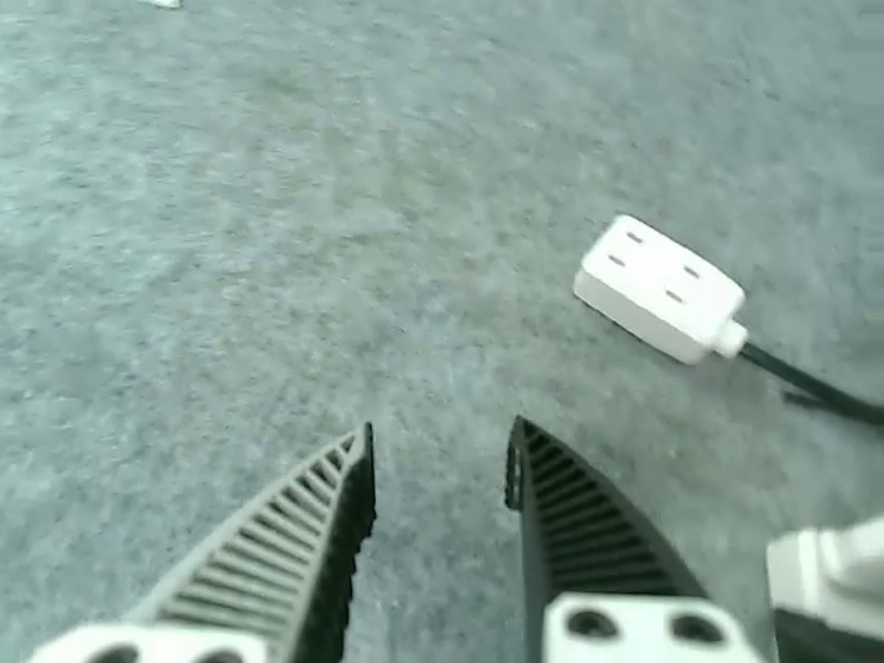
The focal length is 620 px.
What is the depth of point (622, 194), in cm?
25.1
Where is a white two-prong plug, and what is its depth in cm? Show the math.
Location: (645, 282)
Endpoints: (593, 247), (742, 344)
Apparent span = sqrt((742 - 593)^2 + (344 - 247)^2) = 178 px
True span: about 5.8 cm
Depth = focal length * true span / apparent span = 620 * 5.8 / 178 = 20.2 cm
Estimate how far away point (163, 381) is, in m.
0.193
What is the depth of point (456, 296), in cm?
22.0
